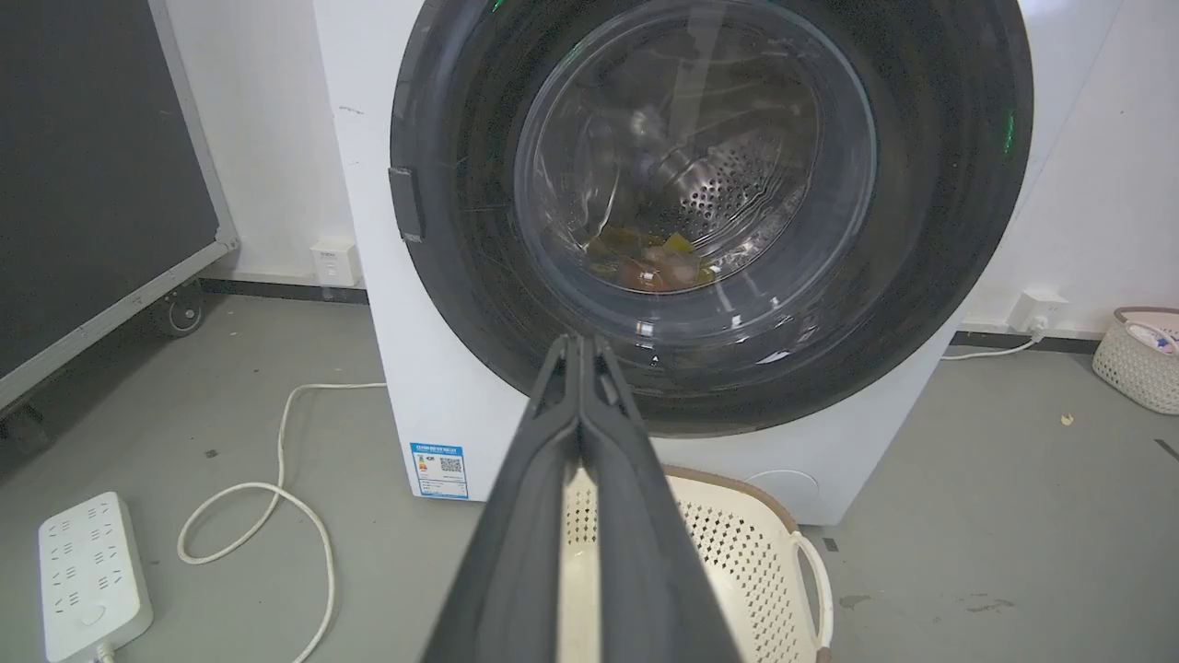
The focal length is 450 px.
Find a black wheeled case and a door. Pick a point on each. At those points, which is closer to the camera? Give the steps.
Black wheeled case: pixel (93, 185), depth ≈ 71.7 cm
Door: pixel (930, 231), depth ≈ 35.8 cm
Comparison: 35.8 < 71.7
Answer: door
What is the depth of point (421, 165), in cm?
36.5
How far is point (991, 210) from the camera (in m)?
0.334
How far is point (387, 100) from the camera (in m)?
0.363
